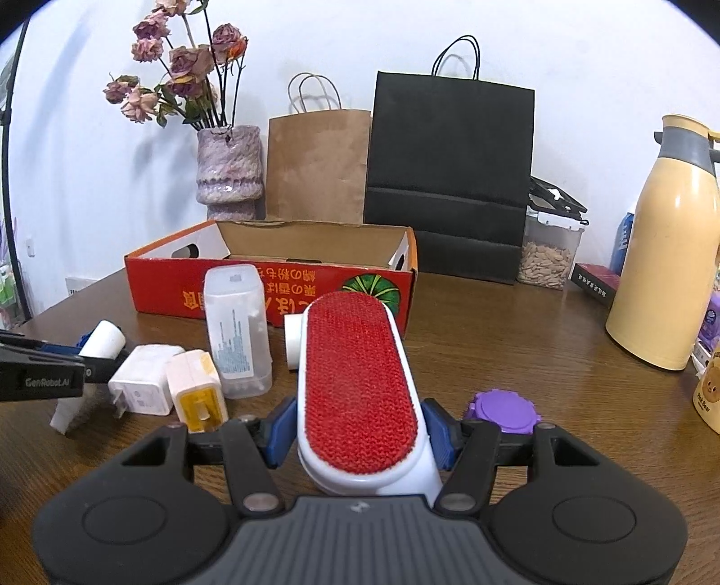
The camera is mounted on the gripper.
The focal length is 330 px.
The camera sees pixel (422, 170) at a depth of 18.4 in.
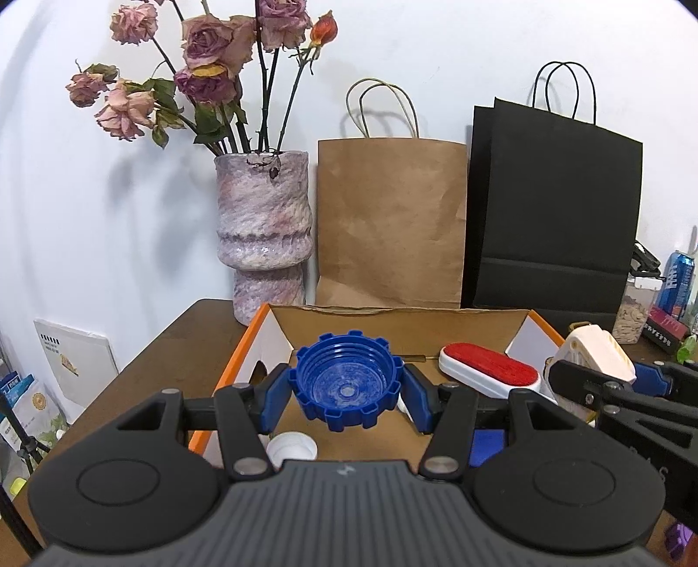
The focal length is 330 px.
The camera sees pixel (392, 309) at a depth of 14.4 in.
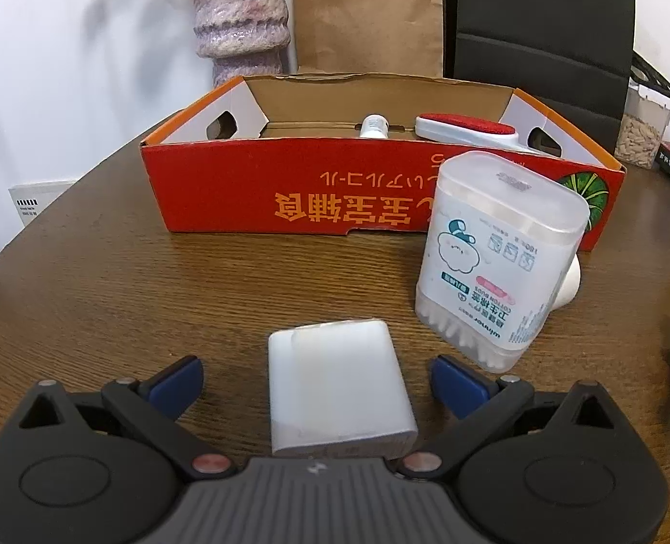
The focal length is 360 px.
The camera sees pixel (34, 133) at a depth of 24.8 in.
